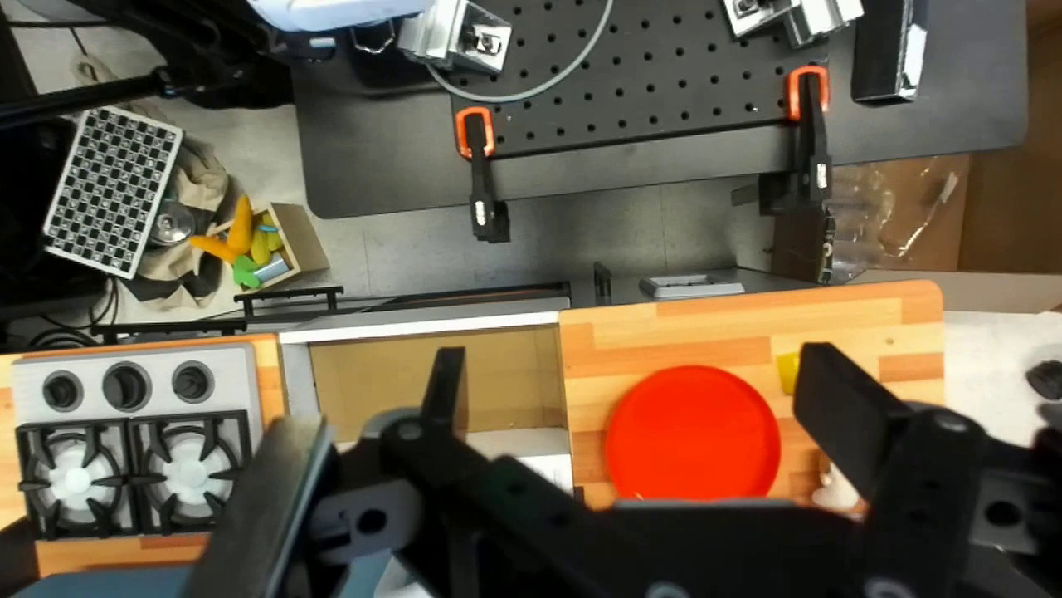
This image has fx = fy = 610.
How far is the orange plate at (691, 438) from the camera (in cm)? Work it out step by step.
True size ≈ 18.3 cm
Opposite edges: (606, 433), (778, 433)
Apparent size = 778 - 606 = 172 px
Depth = focal length · true size / apparent size = 610 · 18.3 / 172 = 64.9 cm
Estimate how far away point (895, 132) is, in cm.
52.1
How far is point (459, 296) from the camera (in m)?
1.25
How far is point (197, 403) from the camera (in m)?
0.71
